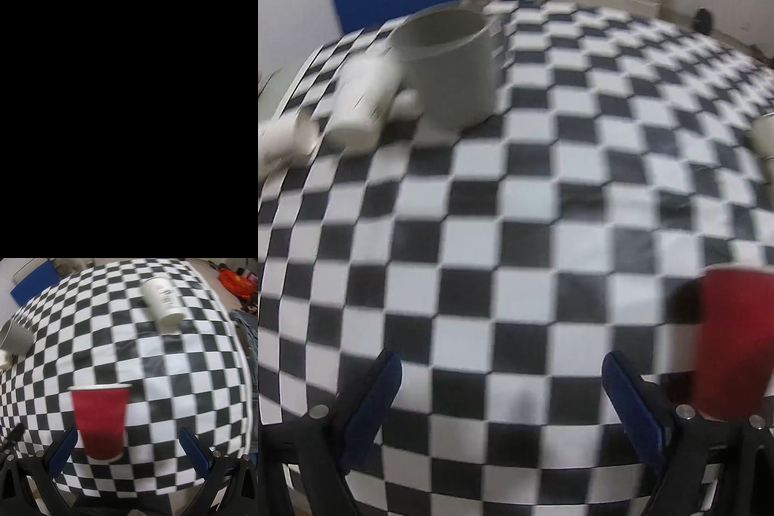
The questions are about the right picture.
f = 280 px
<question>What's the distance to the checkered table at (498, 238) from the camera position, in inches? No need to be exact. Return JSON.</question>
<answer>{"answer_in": 9}</answer>
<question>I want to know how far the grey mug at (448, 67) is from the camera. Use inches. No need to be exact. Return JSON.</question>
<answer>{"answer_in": 7}</answer>
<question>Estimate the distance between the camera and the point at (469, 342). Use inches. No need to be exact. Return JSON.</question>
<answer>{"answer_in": 8}</answer>
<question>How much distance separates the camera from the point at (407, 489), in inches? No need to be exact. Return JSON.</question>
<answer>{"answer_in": 7}</answer>
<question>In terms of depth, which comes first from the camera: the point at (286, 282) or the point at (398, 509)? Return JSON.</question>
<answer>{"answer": "point at (398, 509)"}</answer>
